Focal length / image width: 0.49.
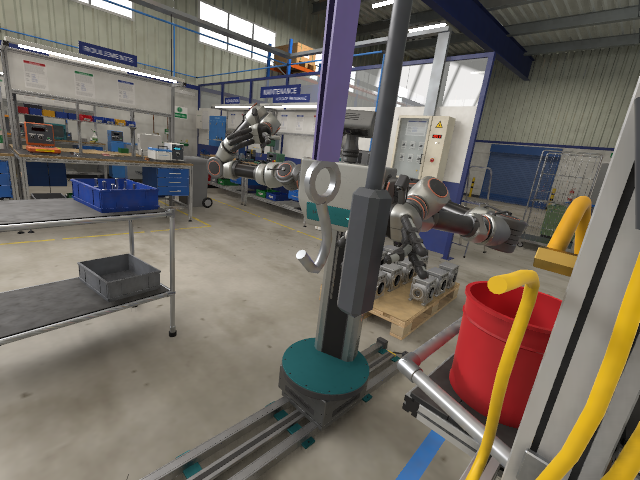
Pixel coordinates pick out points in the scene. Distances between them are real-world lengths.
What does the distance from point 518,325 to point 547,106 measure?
16.11 meters

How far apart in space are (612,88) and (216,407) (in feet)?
52.34

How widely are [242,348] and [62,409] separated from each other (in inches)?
35.15

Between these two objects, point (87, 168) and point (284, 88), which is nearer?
point (284, 88)

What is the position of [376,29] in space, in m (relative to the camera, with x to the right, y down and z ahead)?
(2.017, -7.514, 11.565)

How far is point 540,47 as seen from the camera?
1178.8 centimetres

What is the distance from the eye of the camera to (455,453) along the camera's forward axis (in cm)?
147.6

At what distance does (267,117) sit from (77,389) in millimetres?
1587

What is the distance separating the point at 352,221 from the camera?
1.790 ft

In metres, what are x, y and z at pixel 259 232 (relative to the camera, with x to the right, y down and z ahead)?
(-0.887, -0.110, 4.753)

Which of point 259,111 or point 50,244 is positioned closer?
point 259,111

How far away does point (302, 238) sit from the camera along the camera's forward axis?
470.8 centimetres

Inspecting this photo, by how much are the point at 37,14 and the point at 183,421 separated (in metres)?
8.66

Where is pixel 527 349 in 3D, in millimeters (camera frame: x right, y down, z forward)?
(443, 234, 692)

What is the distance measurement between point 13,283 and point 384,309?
2.86 m

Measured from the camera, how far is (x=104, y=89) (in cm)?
426.1

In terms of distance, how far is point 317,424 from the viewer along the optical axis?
1.48 meters

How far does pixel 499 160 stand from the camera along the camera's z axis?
14.21 metres

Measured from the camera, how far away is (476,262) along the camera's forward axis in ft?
14.92

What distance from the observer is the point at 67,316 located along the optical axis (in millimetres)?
1609

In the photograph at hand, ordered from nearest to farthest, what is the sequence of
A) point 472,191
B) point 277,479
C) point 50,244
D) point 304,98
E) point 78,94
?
1. point 277,479
2. point 50,244
3. point 78,94
4. point 304,98
5. point 472,191

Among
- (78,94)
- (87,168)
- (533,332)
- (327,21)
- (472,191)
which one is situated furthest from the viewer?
(472,191)

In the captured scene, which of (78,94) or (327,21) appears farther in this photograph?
(78,94)
